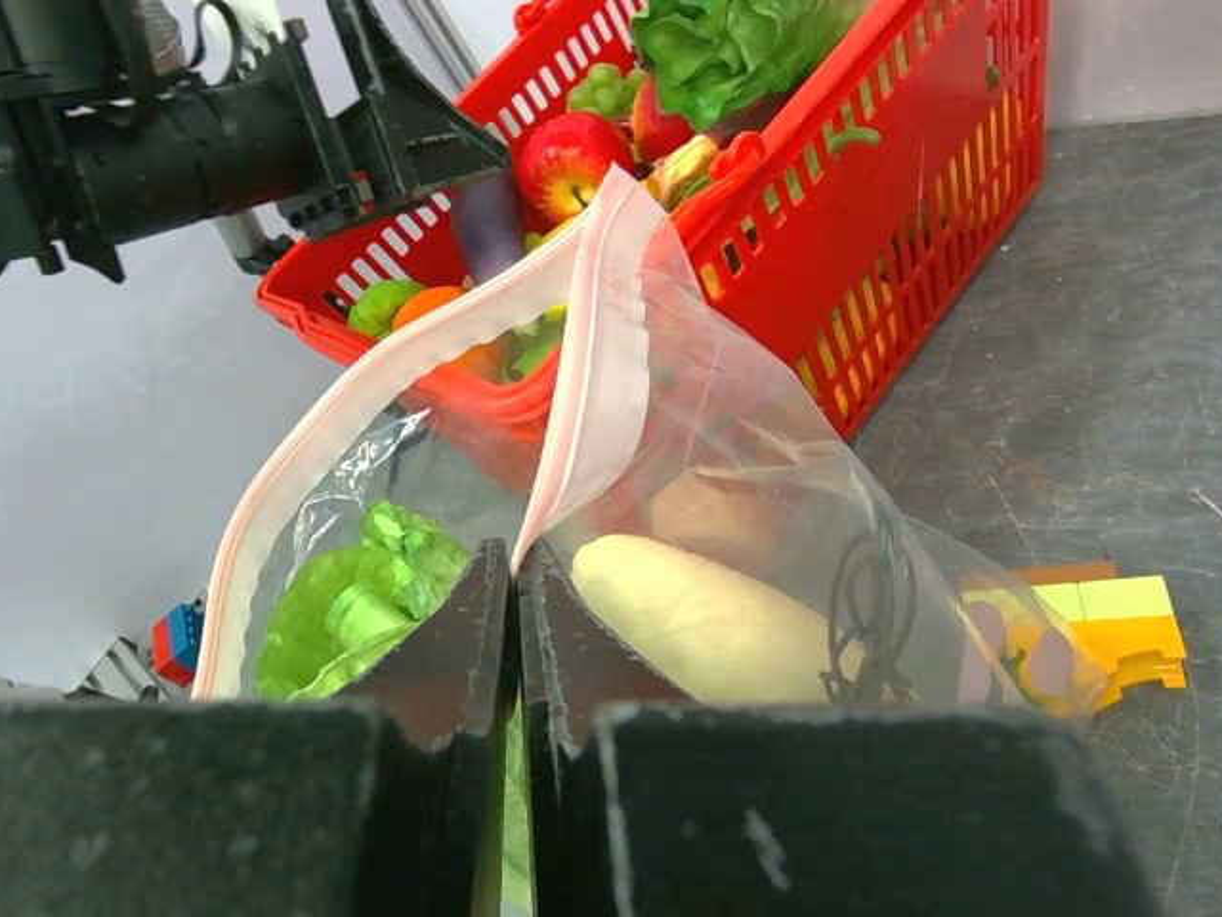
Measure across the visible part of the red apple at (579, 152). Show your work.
Actual span ≈ 7.4 cm
Edges: (522, 197), (614, 126)
Span in the image = √((614 - 522)² + (197 - 126)²) = 116 px
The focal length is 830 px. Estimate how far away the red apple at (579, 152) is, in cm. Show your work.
Depth = focal length · actual span / span in the image = 830 · 7.4 / 116 = 52.9 cm
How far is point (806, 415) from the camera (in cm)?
20.6
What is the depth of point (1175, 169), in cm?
51.8
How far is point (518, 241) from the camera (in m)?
0.501
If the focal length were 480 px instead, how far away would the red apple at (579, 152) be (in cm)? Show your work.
Depth = focal length · actual span / span in the image = 480 · 7.4 / 116 = 30.6 cm
